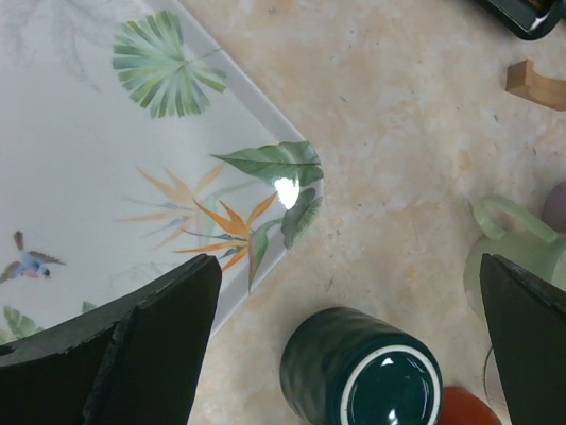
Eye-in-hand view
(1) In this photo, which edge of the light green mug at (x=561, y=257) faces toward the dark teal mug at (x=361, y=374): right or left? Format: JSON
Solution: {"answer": "left"}
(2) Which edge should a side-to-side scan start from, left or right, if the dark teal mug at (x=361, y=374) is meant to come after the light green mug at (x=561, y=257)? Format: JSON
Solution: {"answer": "right"}
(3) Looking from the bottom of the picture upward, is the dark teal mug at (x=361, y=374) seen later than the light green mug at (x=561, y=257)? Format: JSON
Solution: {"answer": "no"}
